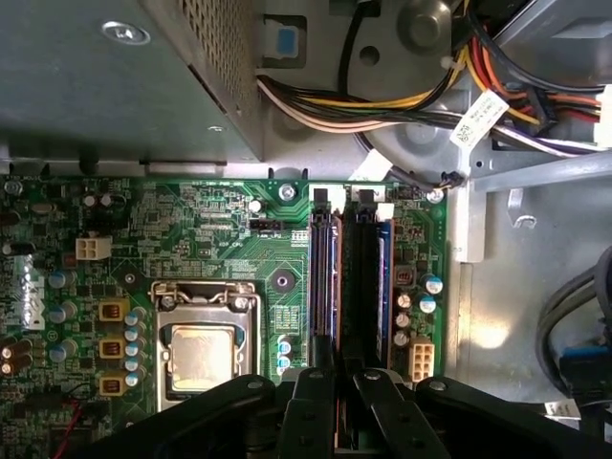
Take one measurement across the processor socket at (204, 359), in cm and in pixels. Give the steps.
True size ≈ 3.0 cm
Opposite edges: (171, 359), (234, 359)
Size in the image = 234 - 171 = 63 px
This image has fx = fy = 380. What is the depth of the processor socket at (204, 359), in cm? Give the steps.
Depth = focal length · true size / size in the image = 380 · 3.0 / 63 = 18.1 cm
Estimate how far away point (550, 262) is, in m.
0.204
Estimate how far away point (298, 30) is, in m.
0.189
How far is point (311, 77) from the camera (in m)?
0.190
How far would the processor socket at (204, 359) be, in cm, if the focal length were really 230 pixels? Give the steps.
Depth = focal length · true size / size in the image = 230 · 3.0 / 63 = 11.0 cm
